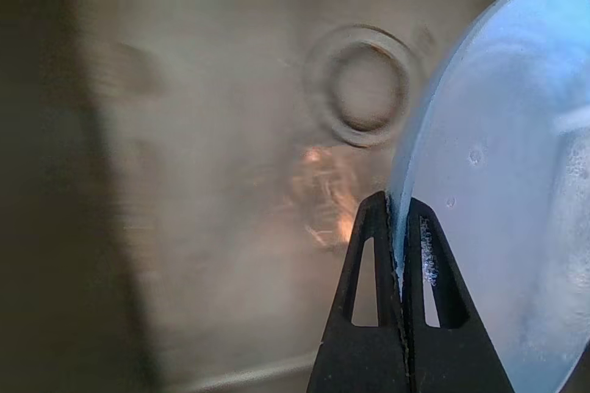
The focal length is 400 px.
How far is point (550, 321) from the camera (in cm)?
20.3
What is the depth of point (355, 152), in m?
0.381
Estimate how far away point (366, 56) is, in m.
0.372
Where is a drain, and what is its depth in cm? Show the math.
Pixel: (363, 77)
Edges: (338, 136), (380, 30)
Apparent span = √((380 - 338)² + (136 - 30)²) = 114 px
True span ≈ 10.8 cm
Depth = focal length × true span / apparent span = 400 × 10.8 / 114 = 37.9 cm
